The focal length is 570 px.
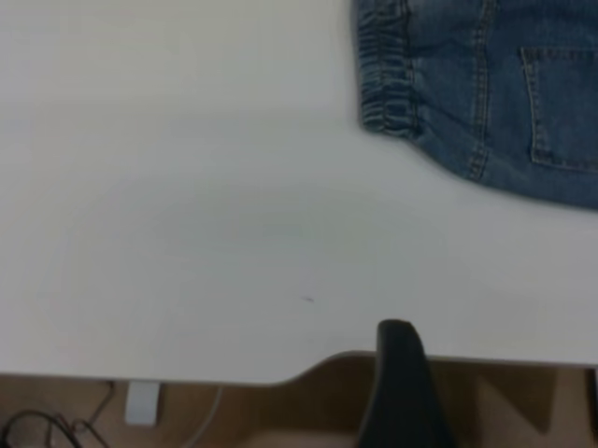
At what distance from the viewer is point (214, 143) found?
41.3 cm

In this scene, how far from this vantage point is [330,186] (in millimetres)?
414

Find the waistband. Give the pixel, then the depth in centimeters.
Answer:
(387, 66), 41.0 centimeters

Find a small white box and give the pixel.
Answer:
(142, 400)

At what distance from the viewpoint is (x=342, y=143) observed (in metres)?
0.424

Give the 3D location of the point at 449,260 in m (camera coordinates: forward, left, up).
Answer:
(0.398, -0.100, -0.021)

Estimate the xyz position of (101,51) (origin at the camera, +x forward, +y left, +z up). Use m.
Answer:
(0.425, 0.150, 0.132)

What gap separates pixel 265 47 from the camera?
0.436m

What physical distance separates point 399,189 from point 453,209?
0.041 meters

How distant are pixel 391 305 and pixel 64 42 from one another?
1.005 feet

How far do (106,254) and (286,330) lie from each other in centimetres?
13.1

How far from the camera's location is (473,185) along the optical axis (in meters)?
0.416

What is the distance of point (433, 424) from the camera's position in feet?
0.285

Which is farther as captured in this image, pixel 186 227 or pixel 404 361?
pixel 186 227

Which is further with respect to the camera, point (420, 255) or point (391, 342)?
point (420, 255)

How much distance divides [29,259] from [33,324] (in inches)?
1.71

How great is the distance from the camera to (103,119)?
0.410 meters

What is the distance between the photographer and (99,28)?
430mm
